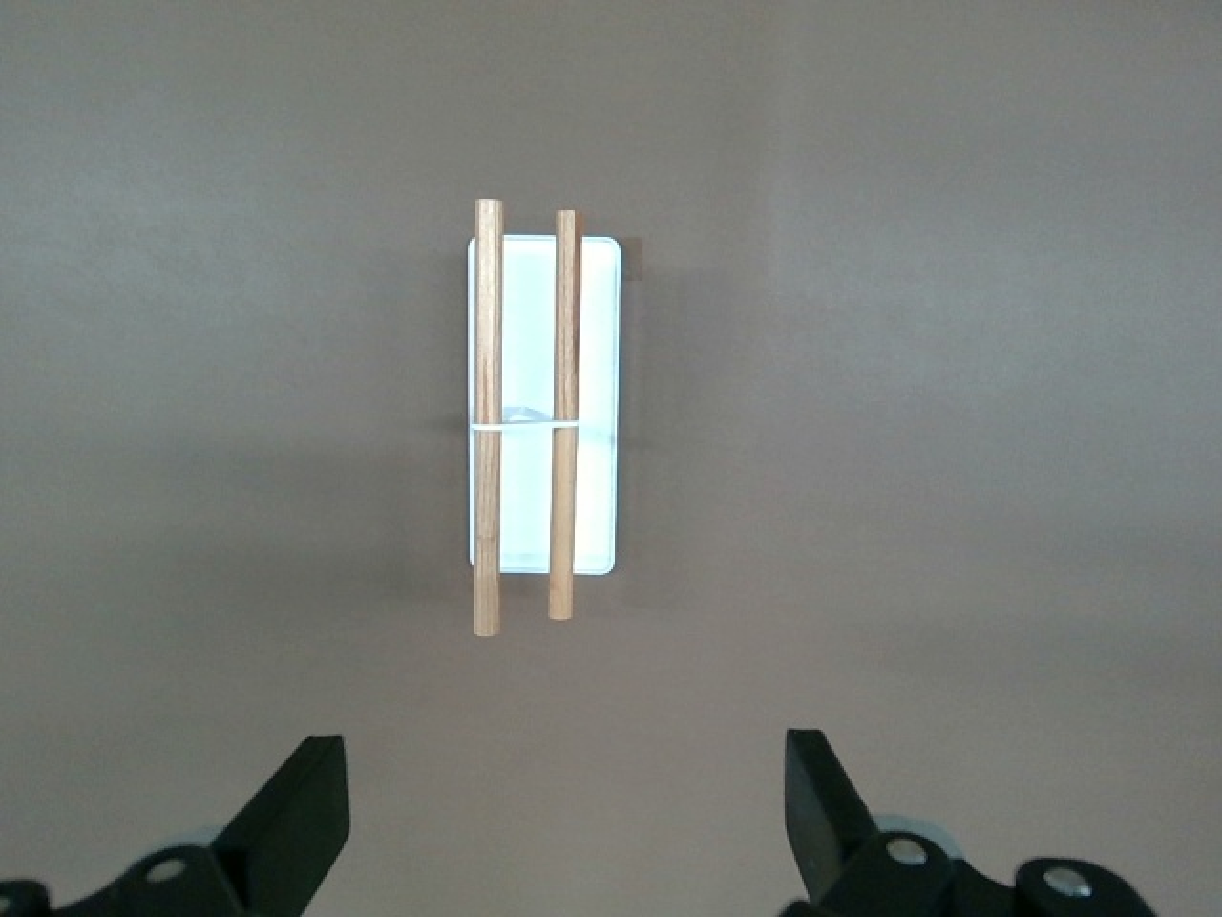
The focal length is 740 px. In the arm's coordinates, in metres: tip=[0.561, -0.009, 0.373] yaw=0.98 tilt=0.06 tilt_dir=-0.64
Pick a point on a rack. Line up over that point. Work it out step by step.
Rack: pixel (594, 409)
Spot straight below the gripper: (604, 479)
Error right in the image: about -0.006 m
Error up in the image: about 0.050 m
Image right, in the arm's axes = (cos(yaw), sin(yaw)) = (cos(0.98), sin(0.98)) = (0.557, 0.830)
Image up, in the arm's axes = (-sin(yaw), cos(yaw)) = (-0.830, 0.557)
Move = error right * image right + error up * image up = -0.006 * (0.557, 0.830) + 0.050 * (-0.830, 0.557) = (-0.045, 0.023) m
Target = tip + move = (0.561, -0.009) + (-0.045, 0.023) = (0.516, 0.014) m
Length of the move = sqrt((-0.045)^2 + 0.023^2) = 0.051 m
Lined up before moving (within 0.02 m)? 0.051 >= 0.02, so no
